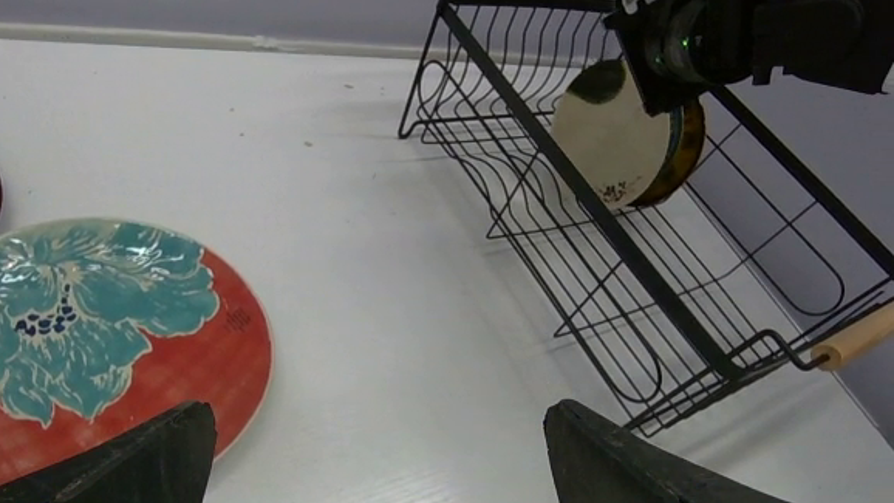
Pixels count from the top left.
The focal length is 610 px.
<question>For alignment with the floral plate at (67, 330), what lateral step should the arm take? In centimeters, please. Leave out the unit. Positive means right.</question>
<answer>-21.7</answer>
<question>What's the distance from my viewpoint to the floral plate at (67, 330)? In centimeters, please. Leave out the unit.</question>
<answer>39.8</answer>
